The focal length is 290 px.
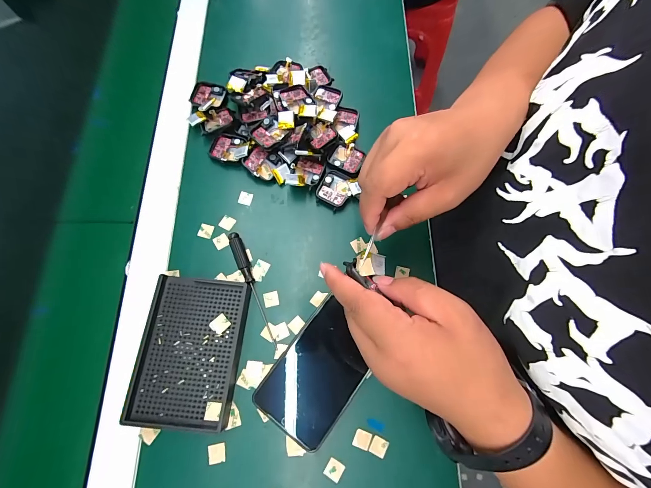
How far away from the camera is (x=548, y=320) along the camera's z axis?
0.201m

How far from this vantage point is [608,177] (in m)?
0.175

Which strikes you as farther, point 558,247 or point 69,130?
point 69,130

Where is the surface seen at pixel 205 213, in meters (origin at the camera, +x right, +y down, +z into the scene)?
(-0.140, -0.035, 0.344)

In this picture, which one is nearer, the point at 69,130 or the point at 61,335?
the point at 61,335

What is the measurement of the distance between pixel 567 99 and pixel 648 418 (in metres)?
0.199

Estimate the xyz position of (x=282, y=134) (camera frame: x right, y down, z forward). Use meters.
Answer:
(-0.050, -0.128, 0.344)

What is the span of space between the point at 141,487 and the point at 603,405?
36.3 cm

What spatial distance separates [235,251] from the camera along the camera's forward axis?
0.320 metres

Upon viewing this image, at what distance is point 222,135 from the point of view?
36.6cm

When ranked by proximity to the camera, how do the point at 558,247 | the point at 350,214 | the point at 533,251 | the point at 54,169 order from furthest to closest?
the point at 54,169 > the point at 350,214 > the point at 533,251 > the point at 558,247

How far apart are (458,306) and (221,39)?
0.467 metres

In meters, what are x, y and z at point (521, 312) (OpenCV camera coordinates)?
(0.148, 0.052, 0.222)

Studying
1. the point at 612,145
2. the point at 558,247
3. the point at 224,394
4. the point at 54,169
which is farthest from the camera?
the point at 54,169

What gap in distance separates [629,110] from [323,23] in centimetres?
41.4

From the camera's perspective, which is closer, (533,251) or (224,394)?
(533,251)

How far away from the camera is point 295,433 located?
26.8 centimetres

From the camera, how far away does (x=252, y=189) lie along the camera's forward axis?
0.359 meters

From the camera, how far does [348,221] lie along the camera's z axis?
34.9cm

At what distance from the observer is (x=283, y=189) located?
357mm

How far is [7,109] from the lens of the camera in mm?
940

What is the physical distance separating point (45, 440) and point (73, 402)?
42 millimetres

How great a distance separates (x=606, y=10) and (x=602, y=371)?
0.240 meters
